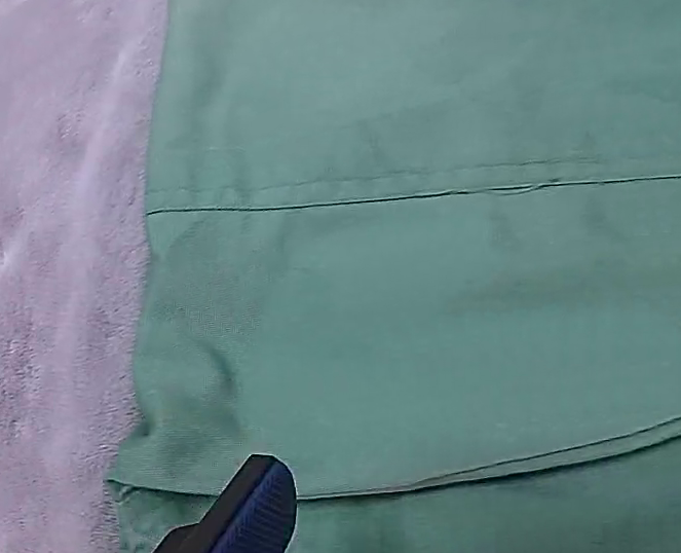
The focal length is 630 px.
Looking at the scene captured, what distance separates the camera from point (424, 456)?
169mm

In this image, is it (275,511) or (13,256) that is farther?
(13,256)

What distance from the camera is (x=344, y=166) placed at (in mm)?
204

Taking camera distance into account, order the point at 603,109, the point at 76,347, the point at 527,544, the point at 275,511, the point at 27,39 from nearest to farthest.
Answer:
1. the point at 275,511
2. the point at 527,544
3. the point at 603,109
4. the point at 76,347
5. the point at 27,39

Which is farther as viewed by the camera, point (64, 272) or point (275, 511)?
point (64, 272)

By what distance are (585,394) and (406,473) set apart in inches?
2.15

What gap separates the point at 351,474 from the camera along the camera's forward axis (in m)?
0.173

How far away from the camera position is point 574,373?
16.3 cm

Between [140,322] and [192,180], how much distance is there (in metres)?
0.051

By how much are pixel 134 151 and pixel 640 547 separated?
0.223 metres

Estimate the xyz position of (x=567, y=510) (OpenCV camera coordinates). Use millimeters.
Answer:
(58, 63, 152)

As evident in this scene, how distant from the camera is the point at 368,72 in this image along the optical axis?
0.213m

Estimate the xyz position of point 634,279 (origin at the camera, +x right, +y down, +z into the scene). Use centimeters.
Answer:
(8.3, 0.1, 16.7)

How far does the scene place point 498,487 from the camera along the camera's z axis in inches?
6.33

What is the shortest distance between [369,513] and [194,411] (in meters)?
0.061

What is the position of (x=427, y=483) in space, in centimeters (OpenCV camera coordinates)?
(2.2, 5.6, 16.5)

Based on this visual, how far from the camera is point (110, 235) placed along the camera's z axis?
228 mm

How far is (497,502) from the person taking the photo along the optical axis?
0.159m

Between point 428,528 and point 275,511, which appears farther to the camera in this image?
point 428,528

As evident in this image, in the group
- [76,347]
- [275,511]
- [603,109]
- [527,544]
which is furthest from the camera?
[76,347]

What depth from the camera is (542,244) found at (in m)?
0.178

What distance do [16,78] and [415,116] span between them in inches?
7.71
